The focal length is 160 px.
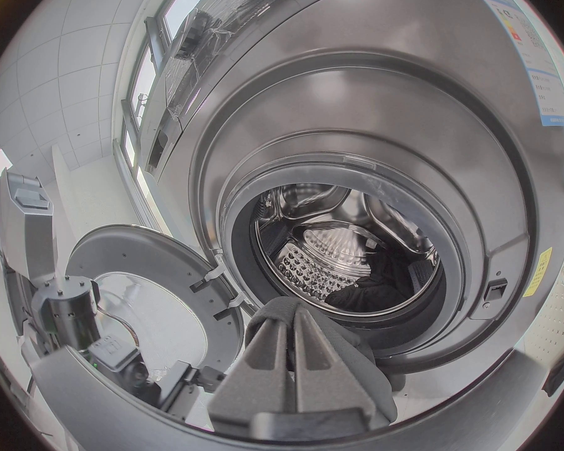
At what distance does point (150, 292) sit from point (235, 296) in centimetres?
16.7

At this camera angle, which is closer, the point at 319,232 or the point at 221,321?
the point at 221,321

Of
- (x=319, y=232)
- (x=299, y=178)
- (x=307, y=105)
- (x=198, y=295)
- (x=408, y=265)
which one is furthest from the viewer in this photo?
(x=319, y=232)

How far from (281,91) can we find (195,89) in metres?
0.100

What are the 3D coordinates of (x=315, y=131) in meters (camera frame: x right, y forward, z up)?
(0.024, 0.105, 0.068)

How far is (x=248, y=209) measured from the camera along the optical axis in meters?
0.214

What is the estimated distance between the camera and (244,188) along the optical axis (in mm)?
166

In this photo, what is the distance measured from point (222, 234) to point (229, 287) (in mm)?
141

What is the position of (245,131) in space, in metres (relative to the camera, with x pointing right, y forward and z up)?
(-0.034, 0.133, 0.085)

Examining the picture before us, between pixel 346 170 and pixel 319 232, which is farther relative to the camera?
pixel 319 232

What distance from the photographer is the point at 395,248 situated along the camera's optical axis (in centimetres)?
39.6

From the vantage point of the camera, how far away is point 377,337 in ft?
0.690

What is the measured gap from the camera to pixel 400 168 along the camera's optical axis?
8.8cm

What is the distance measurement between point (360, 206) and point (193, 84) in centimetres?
39.9

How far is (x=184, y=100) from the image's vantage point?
13.4 centimetres

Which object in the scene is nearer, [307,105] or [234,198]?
[307,105]

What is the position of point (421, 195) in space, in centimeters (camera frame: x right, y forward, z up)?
(9.3, 8.5, 2.0)

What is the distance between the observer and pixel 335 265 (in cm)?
53.3

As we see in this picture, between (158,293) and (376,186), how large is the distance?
35.5 centimetres

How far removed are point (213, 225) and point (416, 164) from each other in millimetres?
257

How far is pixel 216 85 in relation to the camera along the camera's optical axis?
0.111 meters

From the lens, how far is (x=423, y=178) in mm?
82

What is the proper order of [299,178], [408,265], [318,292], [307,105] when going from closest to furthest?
[307,105]
[299,178]
[408,265]
[318,292]
